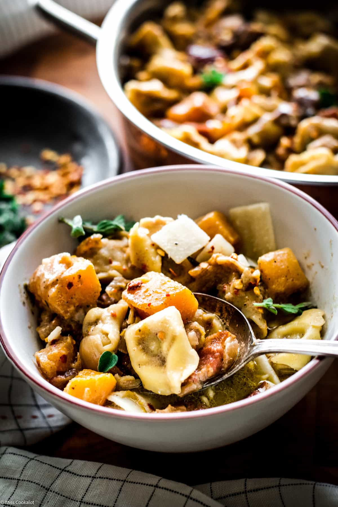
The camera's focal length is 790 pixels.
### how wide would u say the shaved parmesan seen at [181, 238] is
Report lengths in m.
about 0.022 m

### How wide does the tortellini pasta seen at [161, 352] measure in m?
about 0.034 m

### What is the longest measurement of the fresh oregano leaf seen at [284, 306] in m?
about 0.028 m

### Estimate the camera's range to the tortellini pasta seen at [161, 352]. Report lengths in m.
about 0.335 m

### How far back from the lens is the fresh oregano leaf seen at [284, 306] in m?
about 0.366 m

